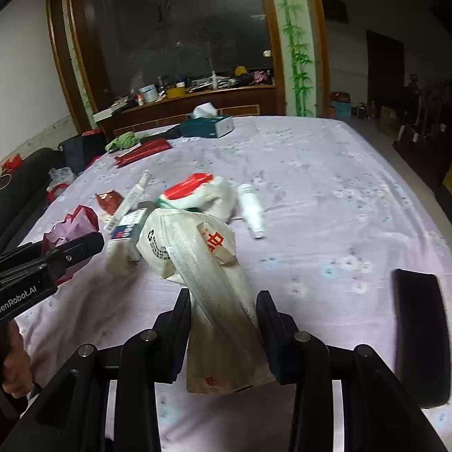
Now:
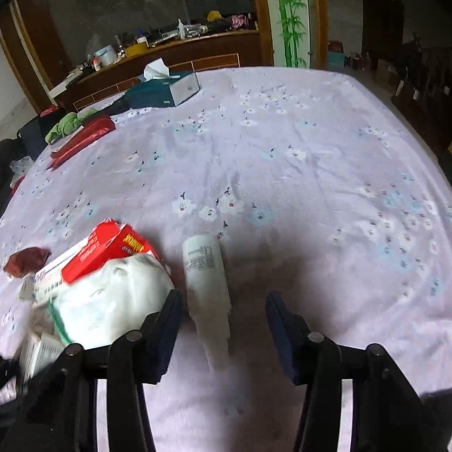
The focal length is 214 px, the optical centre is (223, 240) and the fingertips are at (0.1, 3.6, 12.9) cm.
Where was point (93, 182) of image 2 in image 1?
[163, 174]
